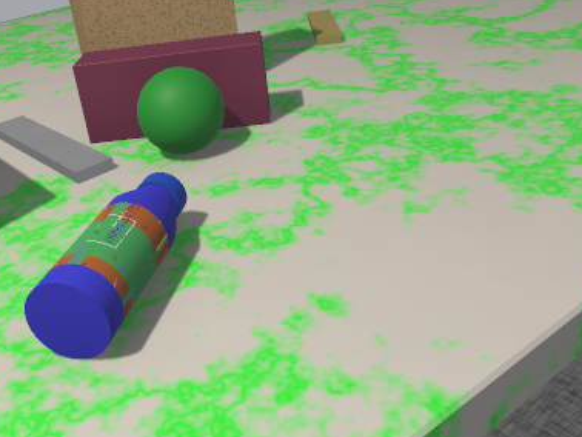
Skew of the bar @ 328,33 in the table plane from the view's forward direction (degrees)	0
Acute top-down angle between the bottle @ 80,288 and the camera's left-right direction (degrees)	79
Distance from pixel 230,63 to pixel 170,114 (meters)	0.082
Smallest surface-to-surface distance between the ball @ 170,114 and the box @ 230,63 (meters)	0.005
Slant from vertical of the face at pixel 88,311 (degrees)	0
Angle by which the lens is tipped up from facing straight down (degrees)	61
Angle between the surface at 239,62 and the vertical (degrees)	0
